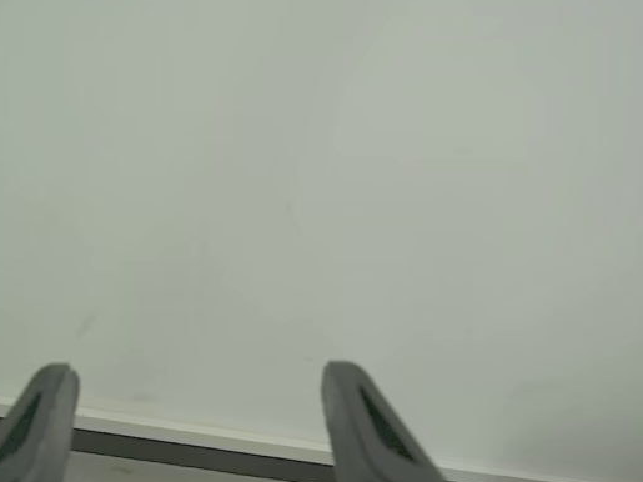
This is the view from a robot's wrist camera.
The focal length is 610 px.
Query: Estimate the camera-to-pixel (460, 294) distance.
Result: It's roughly 0.744 meters from the lens.
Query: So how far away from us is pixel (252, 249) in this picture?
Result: It's about 0.674 meters away.
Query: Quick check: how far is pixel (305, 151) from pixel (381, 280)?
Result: It comes to 0.175 meters.
